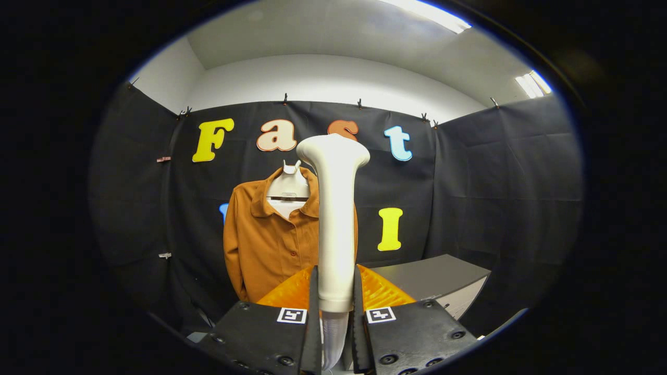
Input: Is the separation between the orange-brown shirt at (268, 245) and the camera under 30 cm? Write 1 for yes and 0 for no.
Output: 0
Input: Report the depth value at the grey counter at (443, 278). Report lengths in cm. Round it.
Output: About 47 cm.
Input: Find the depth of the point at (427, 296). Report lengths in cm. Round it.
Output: About 38 cm.
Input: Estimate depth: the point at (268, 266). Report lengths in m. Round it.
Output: About 0.46 m.
